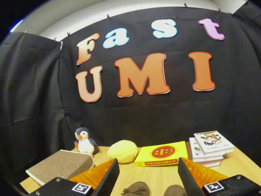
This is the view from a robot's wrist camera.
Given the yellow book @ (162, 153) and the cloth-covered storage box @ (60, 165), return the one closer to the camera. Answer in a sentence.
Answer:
Of the yellow book @ (162, 153) and the cloth-covered storage box @ (60, 165), the one in front from the camera's view is the cloth-covered storage box.
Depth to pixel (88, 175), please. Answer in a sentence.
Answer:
From the lens, pixel (88, 175) is about 8.8 cm away.
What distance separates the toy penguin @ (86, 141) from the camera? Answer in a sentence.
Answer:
The camera sees the toy penguin @ (86, 141) at a depth of 66.8 cm.
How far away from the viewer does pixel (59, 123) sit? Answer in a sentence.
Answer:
The distance from the camera to pixel (59, 123) is 99.2 cm.
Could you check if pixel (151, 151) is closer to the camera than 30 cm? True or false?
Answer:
false
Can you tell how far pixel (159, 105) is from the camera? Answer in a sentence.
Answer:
From where the picture was taken, pixel (159, 105) is about 76.3 cm away.
